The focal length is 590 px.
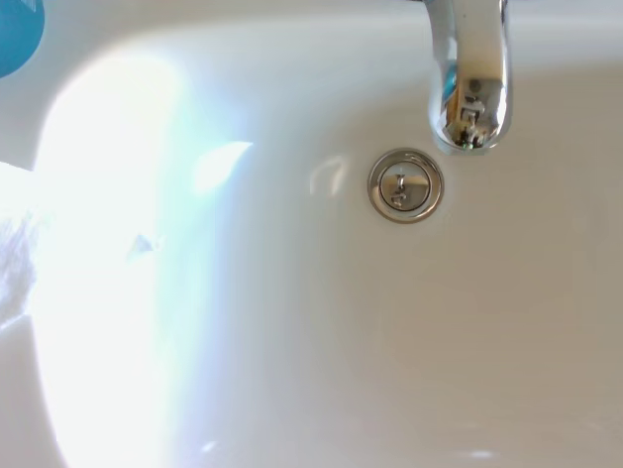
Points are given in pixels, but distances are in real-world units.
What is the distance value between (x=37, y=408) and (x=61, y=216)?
0.089 m

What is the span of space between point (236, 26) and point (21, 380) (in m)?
0.194

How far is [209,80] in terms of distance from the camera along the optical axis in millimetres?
295

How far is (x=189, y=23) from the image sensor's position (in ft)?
0.966

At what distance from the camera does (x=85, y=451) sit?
27.9cm

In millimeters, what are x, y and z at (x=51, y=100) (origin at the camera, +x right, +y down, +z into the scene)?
(-127, -65, 295)

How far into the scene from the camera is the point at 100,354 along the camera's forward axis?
28.7cm

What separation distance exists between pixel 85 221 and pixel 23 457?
0.361 ft

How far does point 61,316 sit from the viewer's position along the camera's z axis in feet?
0.962

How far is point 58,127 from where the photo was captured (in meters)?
0.295

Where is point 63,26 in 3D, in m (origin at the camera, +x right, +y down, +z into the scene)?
(-0.121, -0.101, 0.294)

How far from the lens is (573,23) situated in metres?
0.294

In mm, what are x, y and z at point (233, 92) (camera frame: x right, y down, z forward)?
(-39, -70, 295)

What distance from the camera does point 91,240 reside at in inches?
11.43

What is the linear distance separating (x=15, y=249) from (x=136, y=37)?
11.7cm

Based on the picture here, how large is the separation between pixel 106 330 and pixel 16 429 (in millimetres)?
57

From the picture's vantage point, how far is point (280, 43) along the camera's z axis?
0.296m

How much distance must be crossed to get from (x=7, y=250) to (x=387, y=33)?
209 millimetres
